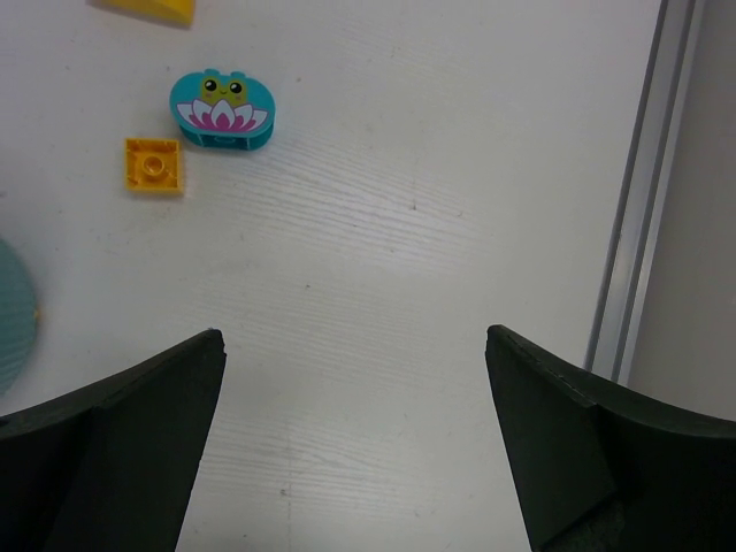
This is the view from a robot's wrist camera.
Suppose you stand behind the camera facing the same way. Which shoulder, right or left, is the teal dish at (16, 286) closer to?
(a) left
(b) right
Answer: (a)
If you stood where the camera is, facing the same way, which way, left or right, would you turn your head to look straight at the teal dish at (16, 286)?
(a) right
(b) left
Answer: (b)
